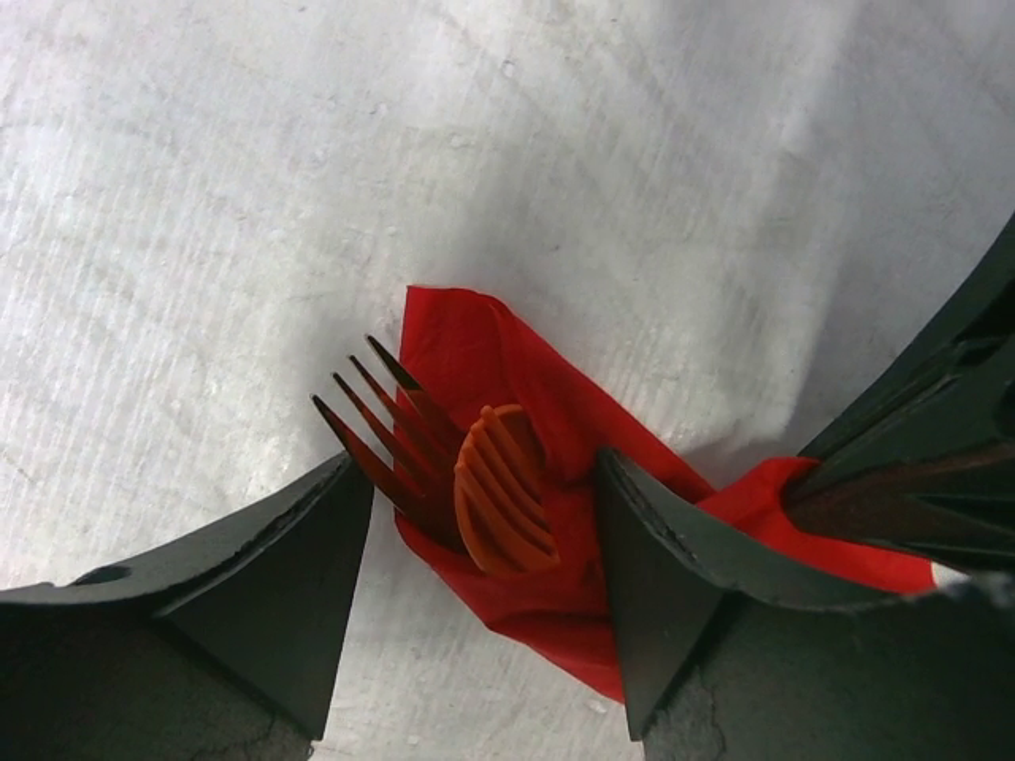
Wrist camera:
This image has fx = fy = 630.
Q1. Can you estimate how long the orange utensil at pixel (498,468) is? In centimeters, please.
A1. In the real world, the longest dimension of the orange utensil at pixel (498,468) is about 3.8 cm.

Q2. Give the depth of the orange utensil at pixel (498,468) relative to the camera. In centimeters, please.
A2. From the lens, the orange utensil at pixel (498,468) is about 13.6 cm away.

